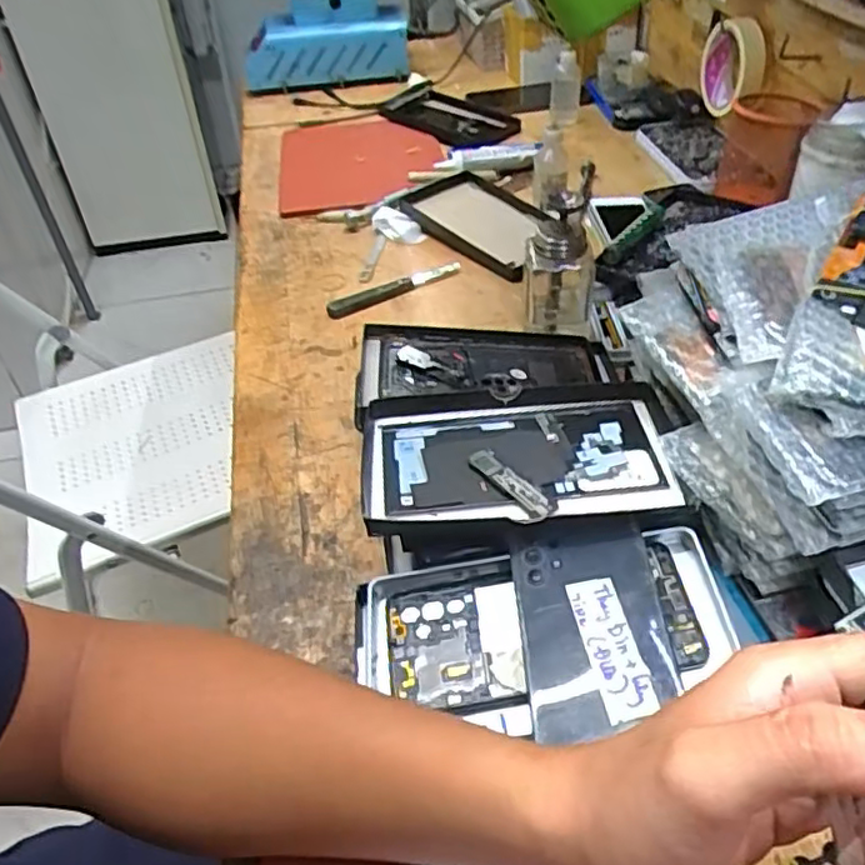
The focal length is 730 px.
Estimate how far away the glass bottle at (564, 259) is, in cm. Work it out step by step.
Edge pixels: (587, 161), (585, 337)
True span ≈ 13.9 cm
Span in pixels = √((587 - 585)² + (337 - 161)²) = 176 px
Distance = focal length × true span / span in pixels = 730 × 13.9 / 176 = 57.7 cm
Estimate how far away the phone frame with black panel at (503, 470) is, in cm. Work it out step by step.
Edge pixels: (360, 470), (662, 448)
True span ≈ 17.9 cm
Span in pixels = √((662 - 360)² + (470 - 448)²) = 303 px
Distance = focal length × true span / span in pixels = 730 × 17.9 / 303 = 43.1 cm
